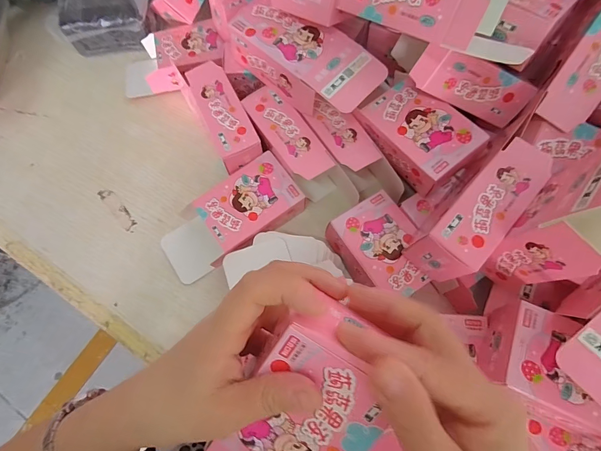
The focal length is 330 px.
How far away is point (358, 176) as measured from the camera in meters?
0.418

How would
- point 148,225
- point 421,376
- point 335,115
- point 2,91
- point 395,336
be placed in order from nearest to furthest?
point 421,376 → point 395,336 → point 335,115 → point 148,225 → point 2,91

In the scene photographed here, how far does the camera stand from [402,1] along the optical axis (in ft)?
0.910

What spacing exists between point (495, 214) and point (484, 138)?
0.090 meters

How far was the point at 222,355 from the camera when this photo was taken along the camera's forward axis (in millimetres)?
170

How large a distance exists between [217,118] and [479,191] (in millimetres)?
269

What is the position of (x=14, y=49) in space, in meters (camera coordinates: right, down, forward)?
(-0.427, -0.262, 0.488)

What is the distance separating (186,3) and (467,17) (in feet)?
1.138

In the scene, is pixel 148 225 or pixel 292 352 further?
pixel 148 225

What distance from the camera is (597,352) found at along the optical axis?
23.3 cm

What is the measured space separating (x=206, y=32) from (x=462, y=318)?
456 millimetres

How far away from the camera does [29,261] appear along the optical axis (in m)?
0.392

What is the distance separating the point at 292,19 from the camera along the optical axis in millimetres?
347

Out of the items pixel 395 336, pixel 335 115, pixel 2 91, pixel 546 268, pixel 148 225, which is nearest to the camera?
pixel 395 336

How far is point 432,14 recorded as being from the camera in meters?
0.269

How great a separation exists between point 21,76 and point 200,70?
0.313m

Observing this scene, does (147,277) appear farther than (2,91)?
No

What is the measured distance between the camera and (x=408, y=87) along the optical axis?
0.347 metres

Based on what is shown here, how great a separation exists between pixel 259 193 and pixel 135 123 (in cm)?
22.4

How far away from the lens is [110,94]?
0.460 metres

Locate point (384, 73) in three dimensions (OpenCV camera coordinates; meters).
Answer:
(0.082, -0.148, 0.328)

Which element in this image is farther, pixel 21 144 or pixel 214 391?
pixel 21 144

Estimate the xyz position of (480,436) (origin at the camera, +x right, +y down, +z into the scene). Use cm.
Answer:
(7.8, 9.1, 14.7)
